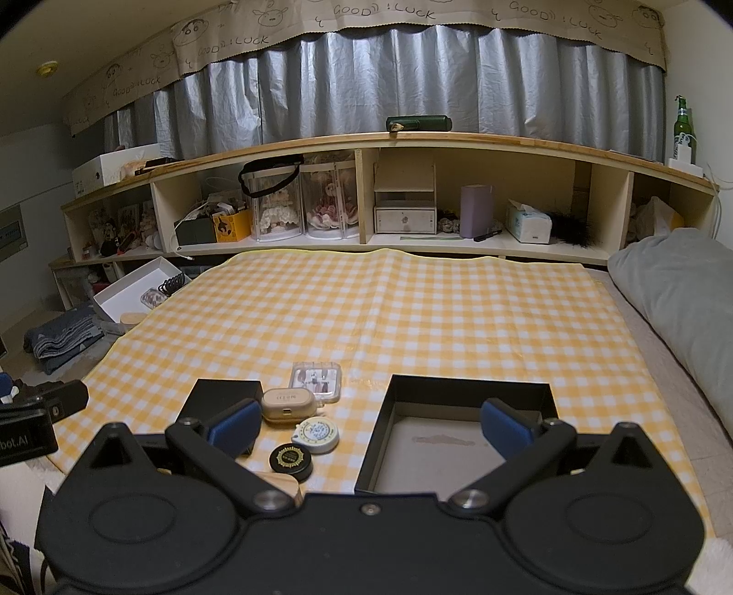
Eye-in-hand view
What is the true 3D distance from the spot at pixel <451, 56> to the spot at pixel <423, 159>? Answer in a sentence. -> The estimated distance from the spot at pixel <423, 159> to the spot at pixel <451, 56> is 38.6 centimetres.
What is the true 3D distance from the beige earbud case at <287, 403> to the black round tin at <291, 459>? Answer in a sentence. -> The estimated distance from the black round tin at <291, 459> to the beige earbud case at <287, 403> is 8.0 centimetres.
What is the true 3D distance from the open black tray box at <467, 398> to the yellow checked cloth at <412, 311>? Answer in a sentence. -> The estimated distance from the yellow checked cloth at <412, 311> to the open black tray box at <467, 398> is 26.6 centimetres.
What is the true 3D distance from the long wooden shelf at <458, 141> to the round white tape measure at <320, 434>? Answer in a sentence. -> The estimated distance from the round white tape measure at <320, 434> to the long wooden shelf at <458, 141> is 65.8 centimetres.
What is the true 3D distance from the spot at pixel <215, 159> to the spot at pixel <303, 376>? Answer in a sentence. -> The estimated distance from the spot at pixel <303, 376> to the spot at pixel <215, 159> is 68.8 centimetres.
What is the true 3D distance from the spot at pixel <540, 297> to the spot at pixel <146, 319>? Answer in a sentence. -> The estimated distance from the spot at pixel <146, 319> to the spot at pixel <540, 297> is 83.0 centimetres.
